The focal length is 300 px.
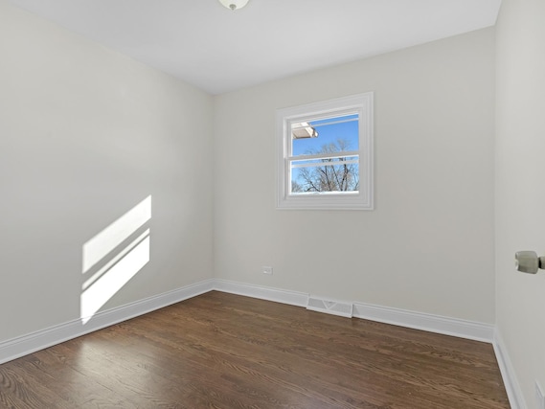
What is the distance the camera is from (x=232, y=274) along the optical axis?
3.95m

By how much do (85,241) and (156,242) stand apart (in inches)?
29.8

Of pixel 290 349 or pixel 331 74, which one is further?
pixel 331 74

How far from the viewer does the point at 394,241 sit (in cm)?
285

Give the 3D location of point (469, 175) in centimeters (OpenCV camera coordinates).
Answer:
(172, -25, 251)

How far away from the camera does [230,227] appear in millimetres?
3970

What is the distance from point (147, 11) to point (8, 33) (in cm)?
101

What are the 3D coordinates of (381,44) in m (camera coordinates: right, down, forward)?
(1.03, -1.51, 2.75)

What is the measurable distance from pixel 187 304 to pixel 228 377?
1.69 meters

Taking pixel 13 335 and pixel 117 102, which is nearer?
pixel 13 335

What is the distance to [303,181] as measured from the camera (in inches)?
139

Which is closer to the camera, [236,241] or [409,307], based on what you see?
[409,307]

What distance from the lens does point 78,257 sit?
268 centimetres

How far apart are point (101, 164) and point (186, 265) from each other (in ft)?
5.07

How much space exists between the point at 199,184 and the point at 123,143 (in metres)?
1.10

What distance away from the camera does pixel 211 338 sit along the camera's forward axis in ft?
8.44

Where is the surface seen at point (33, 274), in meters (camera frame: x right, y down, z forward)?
(-1.88, 0.55, 2.40)

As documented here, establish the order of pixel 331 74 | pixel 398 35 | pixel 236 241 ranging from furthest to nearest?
pixel 236 241 > pixel 331 74 > pixel 398 35

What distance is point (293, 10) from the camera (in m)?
2.32

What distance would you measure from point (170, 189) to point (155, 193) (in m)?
0.21

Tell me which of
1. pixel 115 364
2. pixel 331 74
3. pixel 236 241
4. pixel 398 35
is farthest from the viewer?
pixel 236 241

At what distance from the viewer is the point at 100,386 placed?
191cm

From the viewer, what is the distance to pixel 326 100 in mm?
3245
